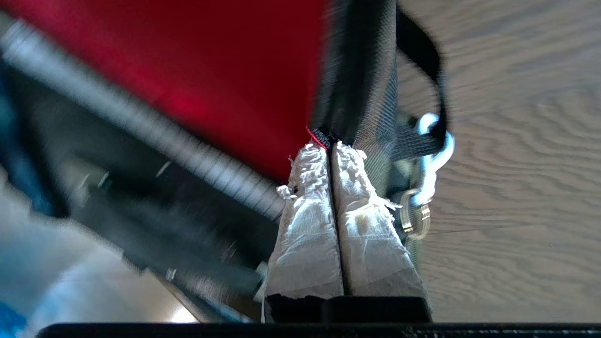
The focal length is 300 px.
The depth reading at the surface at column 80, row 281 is seventy-eight centimetres.
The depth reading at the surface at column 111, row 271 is sixty-eight centimetres.
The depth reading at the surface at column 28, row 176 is twenty-four centimetres.
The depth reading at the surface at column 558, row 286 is thirty-one centimetres.
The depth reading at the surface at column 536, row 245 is twenty-nine centimetres.
